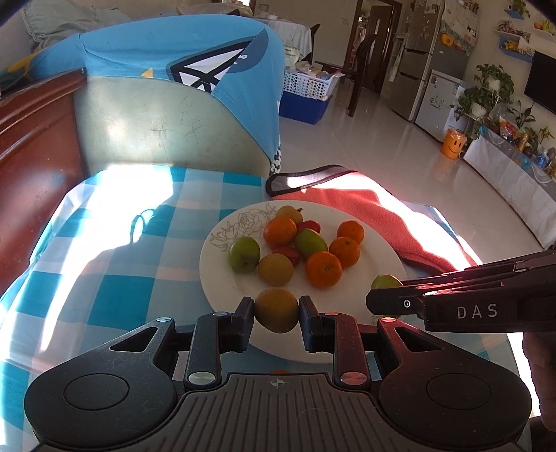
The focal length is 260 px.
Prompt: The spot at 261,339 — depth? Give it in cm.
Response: Depth: 17.9 centimeters.

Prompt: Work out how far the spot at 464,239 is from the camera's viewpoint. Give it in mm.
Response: Somewhere near 1012 millimeters.

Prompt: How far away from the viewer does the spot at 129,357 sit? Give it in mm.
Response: The depth is 64 millimeters.

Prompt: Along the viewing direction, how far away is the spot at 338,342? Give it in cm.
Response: The camera is 7.9 centimeters from the spot at 338,342.

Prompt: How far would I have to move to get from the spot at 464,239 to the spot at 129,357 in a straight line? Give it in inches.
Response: Looks like 52.3 inches.

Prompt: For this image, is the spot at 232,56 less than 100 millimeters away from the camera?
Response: nope

